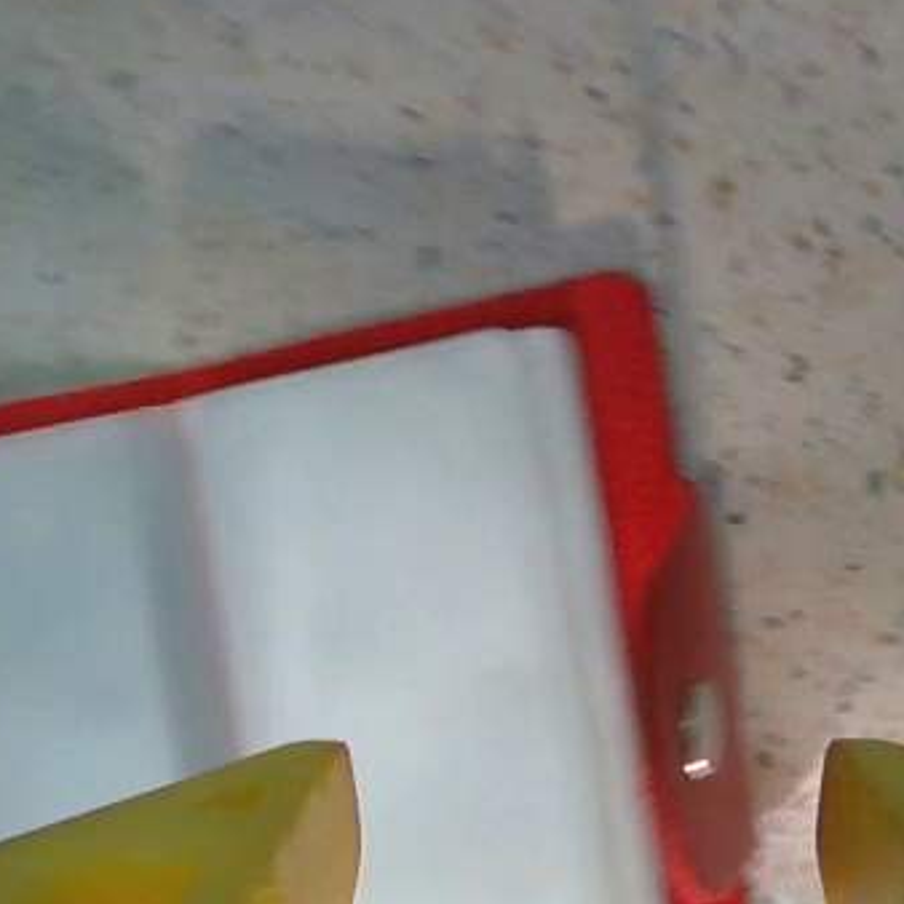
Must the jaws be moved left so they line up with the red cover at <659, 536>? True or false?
false

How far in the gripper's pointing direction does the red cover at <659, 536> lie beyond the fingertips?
roughly 50 mm

